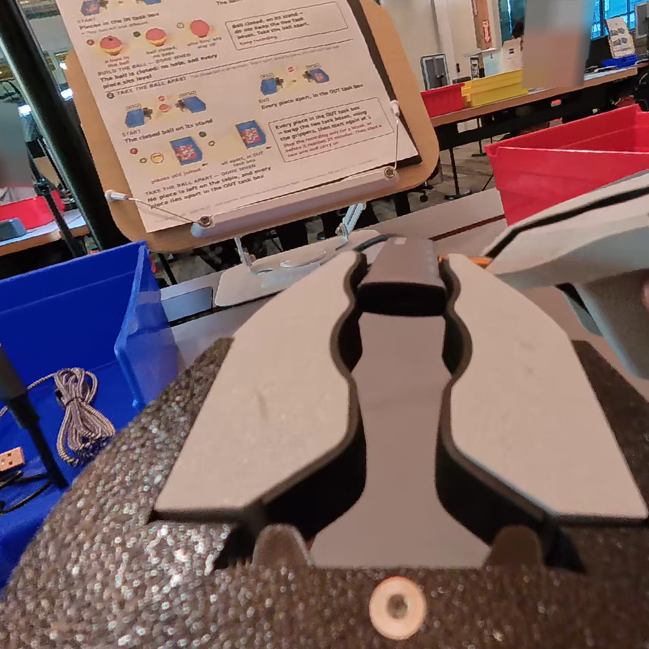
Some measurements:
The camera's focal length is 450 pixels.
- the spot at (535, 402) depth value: 75 mm
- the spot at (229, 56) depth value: 478 mm
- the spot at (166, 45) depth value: 475 mm
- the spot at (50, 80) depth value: 773 mm
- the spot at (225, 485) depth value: 71 mm
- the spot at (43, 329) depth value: 453 mm
